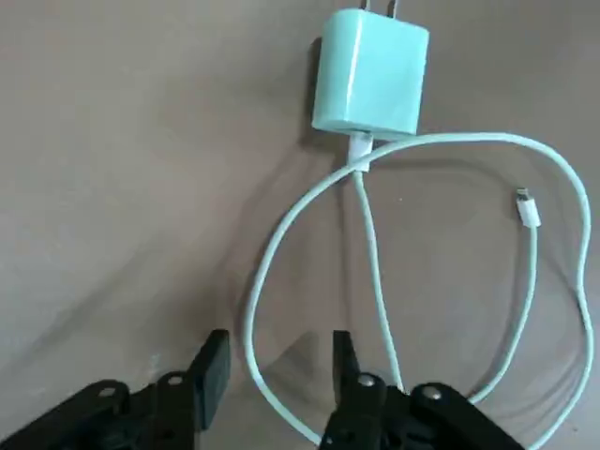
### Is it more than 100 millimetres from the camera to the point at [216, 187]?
yes

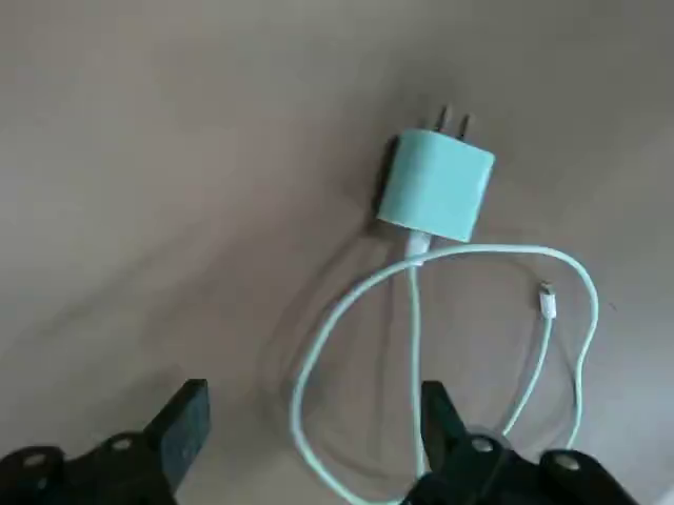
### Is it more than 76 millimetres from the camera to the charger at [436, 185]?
yes

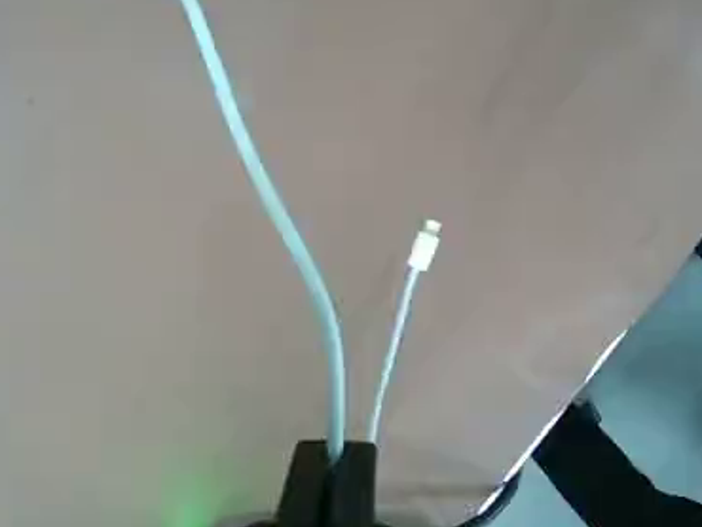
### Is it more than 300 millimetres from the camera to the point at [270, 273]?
yes

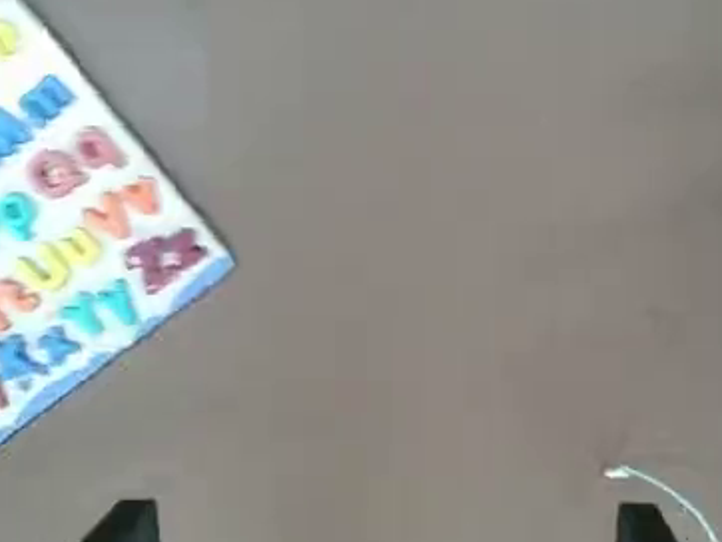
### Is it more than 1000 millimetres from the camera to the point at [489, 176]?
no

